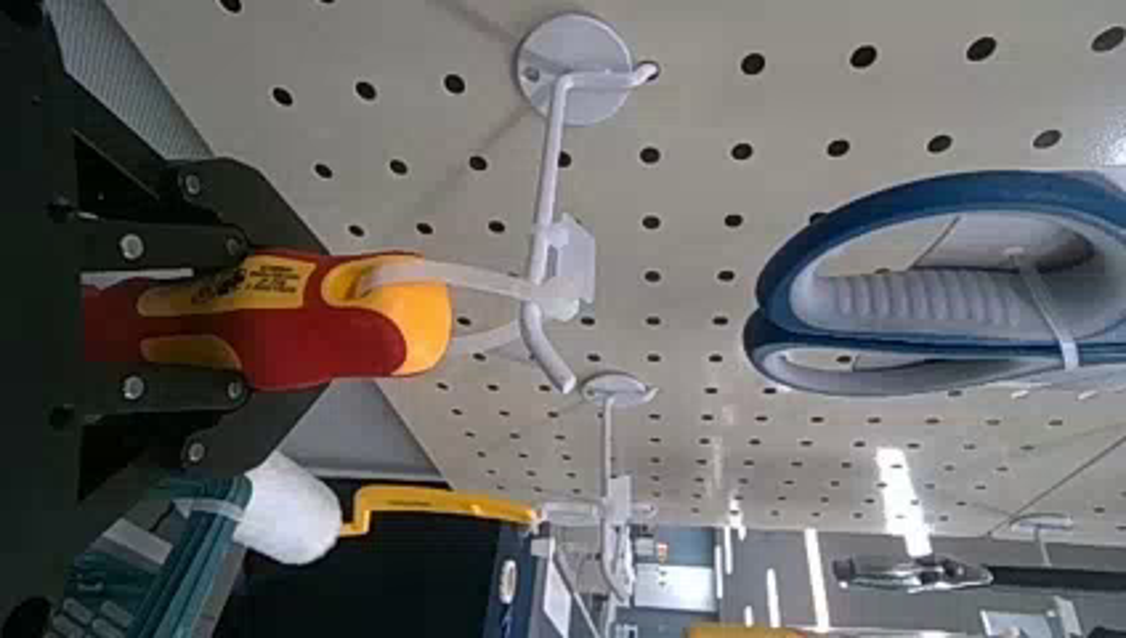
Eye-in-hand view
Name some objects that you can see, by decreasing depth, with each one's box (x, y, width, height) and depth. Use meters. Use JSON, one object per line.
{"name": "white metal pegboard hook", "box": [1009, 513, 67, 53], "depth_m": 0.394}
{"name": "yellow handle tool", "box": [340, 486, 199, 51], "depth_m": 0.284}
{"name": "white metal pegboard hook", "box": [515, 13, 144, 380], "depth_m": 0.162}

